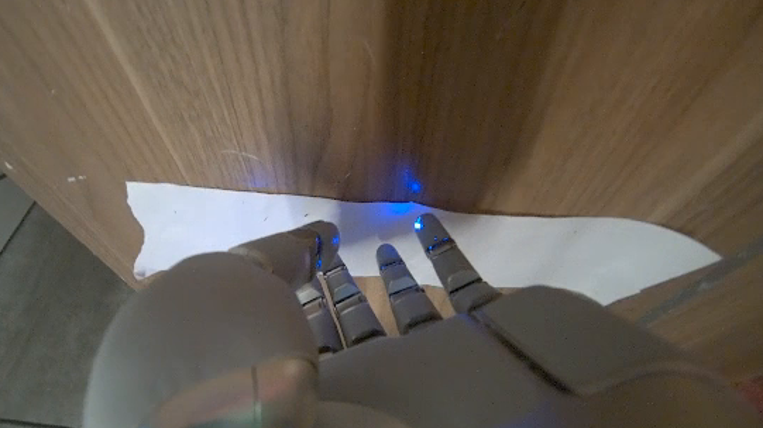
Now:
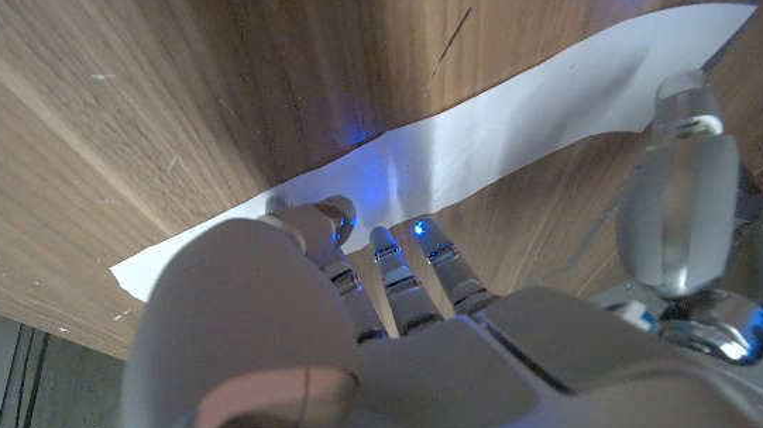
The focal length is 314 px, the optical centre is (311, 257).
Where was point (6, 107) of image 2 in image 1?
out of view
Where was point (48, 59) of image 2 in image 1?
out of view
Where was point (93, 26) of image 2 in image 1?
out of view
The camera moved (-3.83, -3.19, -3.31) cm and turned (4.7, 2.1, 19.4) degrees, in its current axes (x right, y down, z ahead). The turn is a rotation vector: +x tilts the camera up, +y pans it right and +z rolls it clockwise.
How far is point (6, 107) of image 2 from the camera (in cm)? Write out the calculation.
Match in image 1: out of view, so can't triangulate
Depth ≈ 10.5 cm
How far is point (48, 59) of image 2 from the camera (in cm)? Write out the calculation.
Match in image 1: out of view, so can't triangulate
Depth ≈ 9.9 cm
